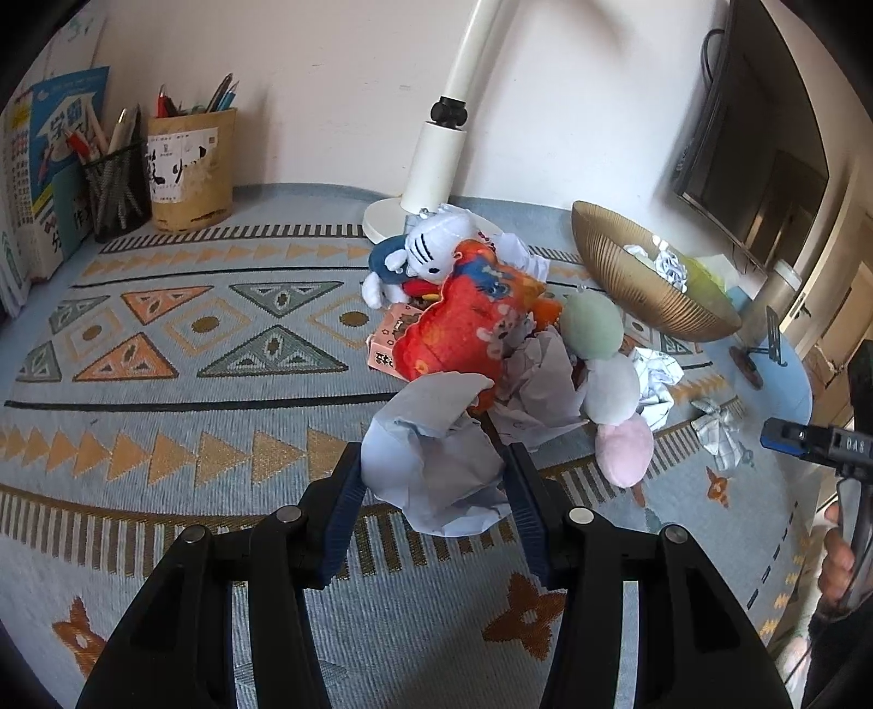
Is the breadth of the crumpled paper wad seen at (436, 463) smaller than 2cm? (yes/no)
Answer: No.
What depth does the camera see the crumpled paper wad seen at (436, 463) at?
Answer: ~0.099m.
